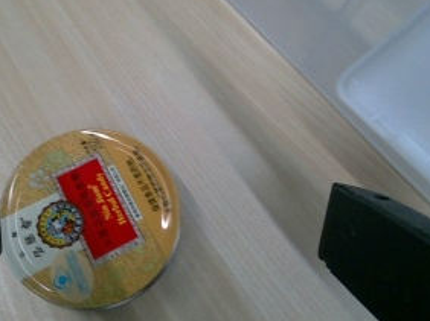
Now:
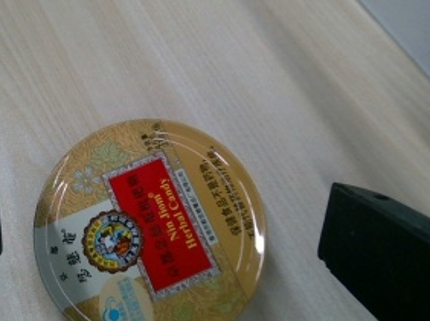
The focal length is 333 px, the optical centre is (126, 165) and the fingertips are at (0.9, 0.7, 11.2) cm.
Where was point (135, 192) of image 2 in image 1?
[77, 185]
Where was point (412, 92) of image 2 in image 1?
[301, 96]
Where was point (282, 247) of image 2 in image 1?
[199, 216]
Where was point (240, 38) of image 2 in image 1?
[166, 64]
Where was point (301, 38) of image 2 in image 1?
[214, 61]
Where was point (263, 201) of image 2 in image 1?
[182, 185]
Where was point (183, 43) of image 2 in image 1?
[121, 70]
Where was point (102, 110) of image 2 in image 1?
[56, 126]
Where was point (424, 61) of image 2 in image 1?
[309, 73]
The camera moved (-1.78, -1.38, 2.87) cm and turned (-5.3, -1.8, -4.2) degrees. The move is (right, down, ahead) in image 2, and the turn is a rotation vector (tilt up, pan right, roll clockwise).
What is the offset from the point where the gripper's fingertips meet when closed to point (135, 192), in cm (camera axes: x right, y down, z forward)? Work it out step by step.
In image 1: (77, 185)
Lens distortion: small
Without the rotation = (77, 185) rotated by (5.3, 1.8, 4.2) degrees = (87, 151)
Disparity in x = 87 - 135 = -48 px
Pixels from centre = 87 - 126 = -39 px
Depth = (focal length * move right - pixels from centre * move ahead) / disparity = (333 * (-1.78) - (-39) * 2.87) / (-48) = (-592.74 - (-111.93)) / (-48) = -480.81 / (-48) = 10.0 cm
Right of the camera = (x - centre x) * depth / focal length = (135 - 126) * 10.0 / 333 = 0.3 cm
Down from the camera = (y - centre y) * depth / focal length = (192 - 165) * 10.0 / 333 = 0.8 cm
Offset = (right, down, depth) - fingertips = (0.3, 0.8, 10.0) - (0.9, 0.7, 11.2) = (-0.6, 0.1, -1.2) cm
Between the fingers? yes
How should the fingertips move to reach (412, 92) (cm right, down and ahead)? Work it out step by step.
In image 1: (301, 96)
Lens distortion: small
Without the rotation = (301, 96) rotated by (5.3, 1.8, 4.2) degrees = (325, 76)
Disparity in x = 325 - 412 = -87 px
Pixels from centre = 325 - 126 = 199 px
Depth = (focal length * move right - pixels from centre * move ahead) / disparity = (333 * (-1.78) - 199 * 2.87) / (-87) = (-592.74 - 571.13) / (-87) = -1163.87 / (-87) = 13.4 cm
Right of the camera: about 11.7 cm
Down from the camera: about -3.0 cm
Offset = (right, down, depth) - fingertips = (11.7, -3.0, 13.4) - (0.9, 0.7, 11.2) = (10.8, -3.7, 2.2) cm
Between the fingers? no
